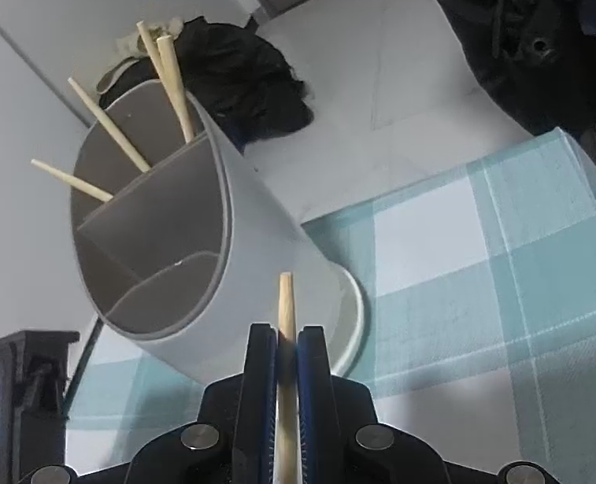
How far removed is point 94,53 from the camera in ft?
4.71

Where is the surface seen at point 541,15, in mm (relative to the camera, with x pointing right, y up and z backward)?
(198, 180, -326)

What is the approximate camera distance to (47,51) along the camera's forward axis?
1.27 m

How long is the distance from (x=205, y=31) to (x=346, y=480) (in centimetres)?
137.3

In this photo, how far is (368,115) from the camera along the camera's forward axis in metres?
1.27

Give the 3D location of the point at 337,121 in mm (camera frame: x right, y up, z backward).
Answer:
(112, 339, -1344)

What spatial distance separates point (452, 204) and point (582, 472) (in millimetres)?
193

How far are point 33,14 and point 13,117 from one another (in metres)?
0.39

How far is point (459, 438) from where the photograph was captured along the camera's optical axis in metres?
0.21

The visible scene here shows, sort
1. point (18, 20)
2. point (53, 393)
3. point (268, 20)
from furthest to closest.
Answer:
point (268, 20) → point (18, 20) → point (53, 393)

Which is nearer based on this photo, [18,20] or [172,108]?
[172,108]

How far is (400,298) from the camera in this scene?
0.29 metres

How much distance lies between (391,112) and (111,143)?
1.05 metres

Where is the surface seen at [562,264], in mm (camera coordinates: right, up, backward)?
(142, -14, -233)

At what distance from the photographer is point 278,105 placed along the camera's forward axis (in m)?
1.36

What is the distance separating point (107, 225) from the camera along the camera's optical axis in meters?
0.26

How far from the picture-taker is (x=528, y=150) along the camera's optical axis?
0.30m

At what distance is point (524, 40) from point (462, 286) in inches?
8.85

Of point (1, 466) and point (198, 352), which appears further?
point (198, 352)

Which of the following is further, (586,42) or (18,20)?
(18,20)

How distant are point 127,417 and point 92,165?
0.675 ft

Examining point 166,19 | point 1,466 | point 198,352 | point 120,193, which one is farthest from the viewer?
point 166,19

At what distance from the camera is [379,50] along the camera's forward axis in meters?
1.49
